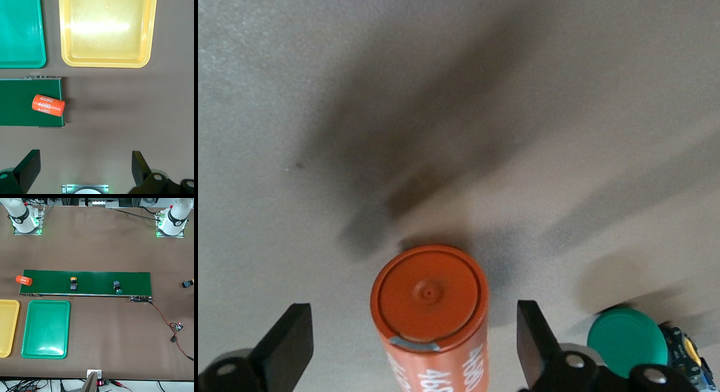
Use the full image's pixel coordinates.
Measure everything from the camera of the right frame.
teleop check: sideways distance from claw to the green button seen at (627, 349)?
Roughly 4 inches right.
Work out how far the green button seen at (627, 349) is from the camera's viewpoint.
Close to 7 inches.
